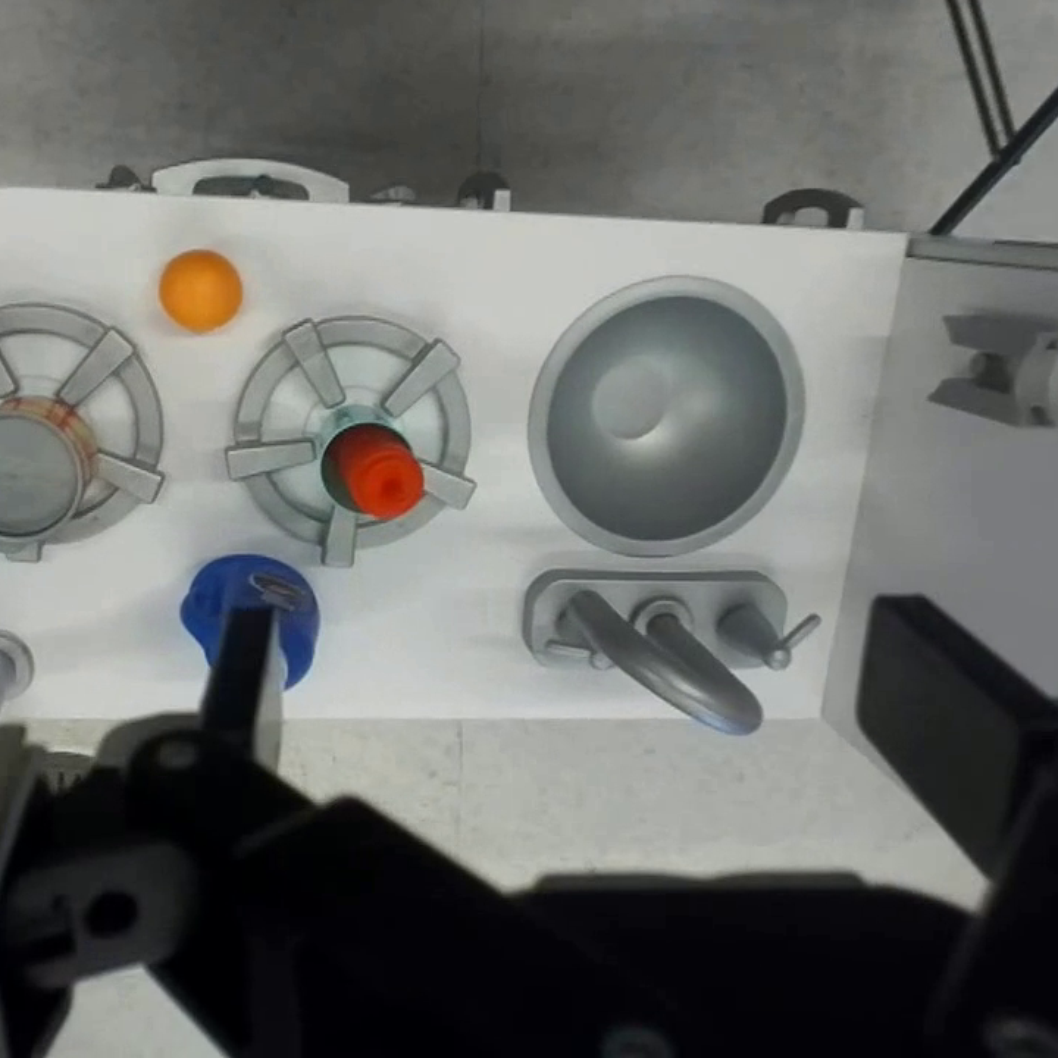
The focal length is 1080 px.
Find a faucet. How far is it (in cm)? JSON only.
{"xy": [684, 676], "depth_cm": 54.4}
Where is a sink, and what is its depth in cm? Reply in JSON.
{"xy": [670, 418], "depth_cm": 64.2}
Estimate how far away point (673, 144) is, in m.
1.03
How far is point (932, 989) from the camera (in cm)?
8.0
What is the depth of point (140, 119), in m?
0.97
